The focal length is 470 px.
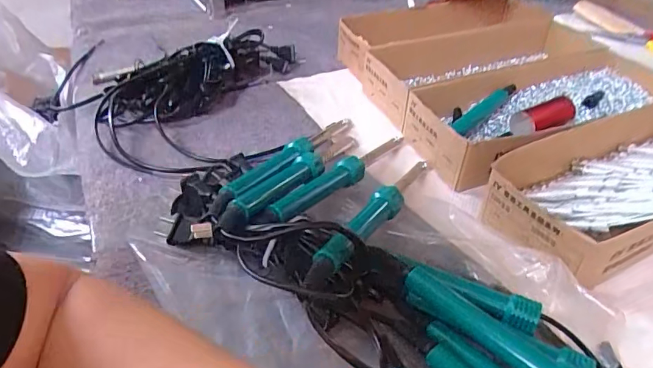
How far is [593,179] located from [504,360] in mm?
197

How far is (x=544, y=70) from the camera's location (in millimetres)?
551

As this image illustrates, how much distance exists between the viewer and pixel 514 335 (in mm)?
298

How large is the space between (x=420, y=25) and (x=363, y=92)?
6.12 inches

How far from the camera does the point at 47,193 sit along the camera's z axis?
61.1 cm

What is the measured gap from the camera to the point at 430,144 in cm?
46.4

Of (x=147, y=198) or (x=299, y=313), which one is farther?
(x=147, y=198)

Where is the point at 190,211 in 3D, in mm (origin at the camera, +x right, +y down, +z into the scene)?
(-113, 22, 390)

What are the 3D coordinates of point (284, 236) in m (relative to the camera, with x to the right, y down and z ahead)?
(-0.029, 0.036, 0.326)

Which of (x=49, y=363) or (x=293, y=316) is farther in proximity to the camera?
(x=293, y=316)

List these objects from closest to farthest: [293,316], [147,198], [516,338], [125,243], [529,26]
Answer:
1. [516,338]
2. [293,316]
3. [125,243]
4. [147,198]
5. [529,26]

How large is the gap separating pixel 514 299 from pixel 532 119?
0.681 ft

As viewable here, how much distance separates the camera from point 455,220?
36.9 centimetres

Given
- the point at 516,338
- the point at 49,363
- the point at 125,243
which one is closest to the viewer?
the point at 49,363

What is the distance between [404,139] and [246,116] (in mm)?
186

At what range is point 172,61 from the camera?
0.549 metres

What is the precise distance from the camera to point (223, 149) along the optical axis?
1.600 ft

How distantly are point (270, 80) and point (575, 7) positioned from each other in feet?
1.835

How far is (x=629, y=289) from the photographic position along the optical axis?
1.171ft

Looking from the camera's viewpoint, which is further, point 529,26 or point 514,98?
point 529,26

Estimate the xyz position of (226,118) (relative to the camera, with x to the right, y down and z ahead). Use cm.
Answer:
(-11.5, -7.6, 54.5)

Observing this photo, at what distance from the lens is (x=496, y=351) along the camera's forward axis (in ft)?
0.959

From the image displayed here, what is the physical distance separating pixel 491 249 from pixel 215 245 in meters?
0.207
